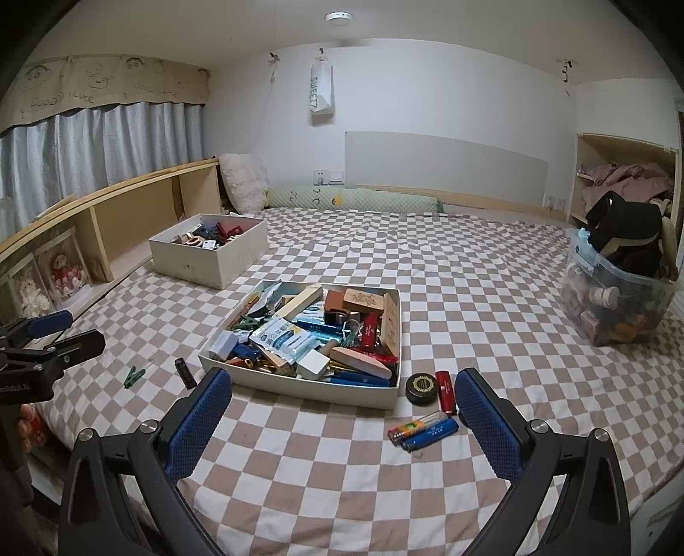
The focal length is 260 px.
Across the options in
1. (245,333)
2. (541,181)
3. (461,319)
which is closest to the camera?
(245,333)

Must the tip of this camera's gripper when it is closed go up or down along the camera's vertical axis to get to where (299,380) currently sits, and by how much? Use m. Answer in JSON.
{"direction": "down", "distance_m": 0.078}

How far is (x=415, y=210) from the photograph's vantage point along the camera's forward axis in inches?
47.71

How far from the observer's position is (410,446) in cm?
27.9

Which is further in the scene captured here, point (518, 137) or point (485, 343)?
point (518, 137)

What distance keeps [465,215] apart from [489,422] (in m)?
1.231

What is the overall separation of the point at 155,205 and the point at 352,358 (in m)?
1.196

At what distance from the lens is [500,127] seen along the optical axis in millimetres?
1010

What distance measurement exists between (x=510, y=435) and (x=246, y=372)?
1.157 feet

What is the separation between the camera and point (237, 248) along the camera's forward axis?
67.3cm

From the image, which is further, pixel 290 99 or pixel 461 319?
pixel 290 99

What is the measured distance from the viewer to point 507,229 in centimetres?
100.3

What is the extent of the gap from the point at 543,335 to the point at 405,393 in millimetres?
348

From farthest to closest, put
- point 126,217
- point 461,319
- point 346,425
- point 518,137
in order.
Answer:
point 518,137 → point 126,217 → point 461,319 → point 346,425

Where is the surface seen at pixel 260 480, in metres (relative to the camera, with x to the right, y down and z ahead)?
(-0.096, 0.214, 0.238)

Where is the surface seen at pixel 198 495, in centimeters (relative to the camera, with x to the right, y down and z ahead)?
(-16.8, 23.1, 20.1)

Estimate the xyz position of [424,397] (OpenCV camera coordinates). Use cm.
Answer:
(11.1, 14.5, 33.8)

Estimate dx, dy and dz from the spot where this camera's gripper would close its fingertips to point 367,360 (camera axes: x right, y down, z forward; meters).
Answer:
(0.031, 0.056, 0.232)

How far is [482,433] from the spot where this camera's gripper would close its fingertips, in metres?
0.073

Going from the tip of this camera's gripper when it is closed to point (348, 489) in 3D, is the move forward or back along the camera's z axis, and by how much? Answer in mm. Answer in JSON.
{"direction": "forward", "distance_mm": 106}

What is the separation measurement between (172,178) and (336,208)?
34.24 inches

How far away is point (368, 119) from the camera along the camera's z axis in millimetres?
1129

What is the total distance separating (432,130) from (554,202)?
2.806ft

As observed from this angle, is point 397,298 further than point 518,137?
No

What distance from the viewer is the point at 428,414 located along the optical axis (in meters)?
0.328

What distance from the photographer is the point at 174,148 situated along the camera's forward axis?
1018mm

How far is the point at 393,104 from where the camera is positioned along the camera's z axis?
106.8 centimetres
